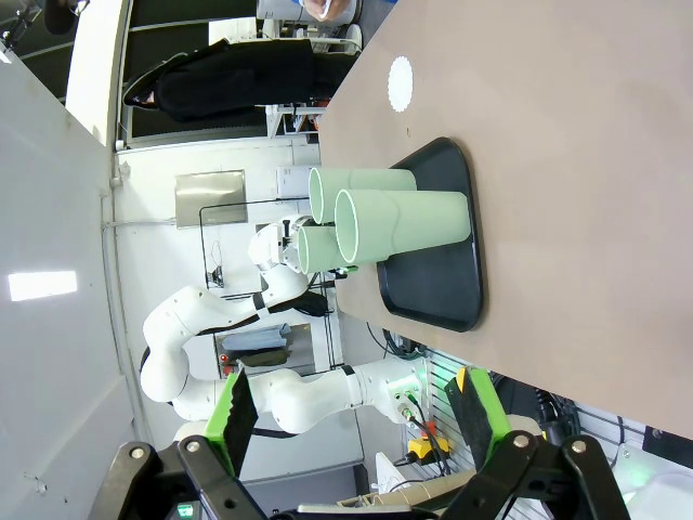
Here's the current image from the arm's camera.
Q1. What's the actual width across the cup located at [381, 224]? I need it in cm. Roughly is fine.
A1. 7 cm

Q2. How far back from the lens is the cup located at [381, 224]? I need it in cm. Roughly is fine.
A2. 43 cm

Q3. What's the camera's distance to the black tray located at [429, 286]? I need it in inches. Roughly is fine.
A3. 24 in

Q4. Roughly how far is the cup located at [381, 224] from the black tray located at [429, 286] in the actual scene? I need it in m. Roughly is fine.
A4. 0.22 m

